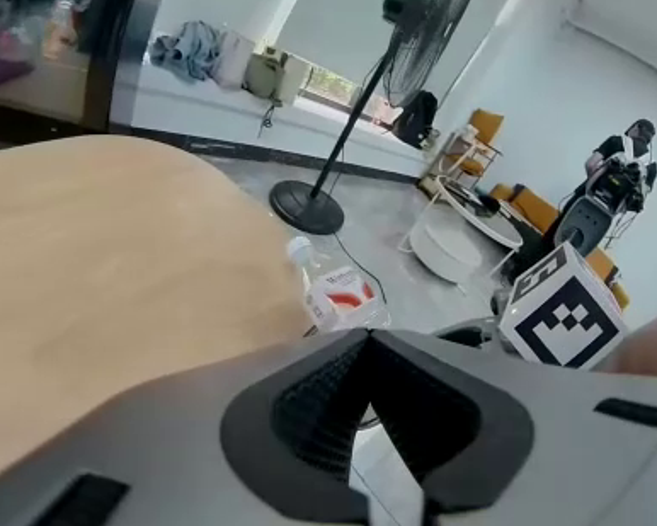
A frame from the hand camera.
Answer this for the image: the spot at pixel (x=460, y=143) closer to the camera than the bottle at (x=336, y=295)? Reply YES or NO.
NO

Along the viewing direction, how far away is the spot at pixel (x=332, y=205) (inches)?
Depth: 54.7 in.

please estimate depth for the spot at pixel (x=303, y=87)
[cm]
It's 141.1 cm away.

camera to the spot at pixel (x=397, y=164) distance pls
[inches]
I'd say 81.8 in.

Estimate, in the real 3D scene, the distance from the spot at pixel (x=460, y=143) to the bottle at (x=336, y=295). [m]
Approximately 2.530 m.

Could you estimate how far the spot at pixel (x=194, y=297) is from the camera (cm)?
About 28.4 cm.

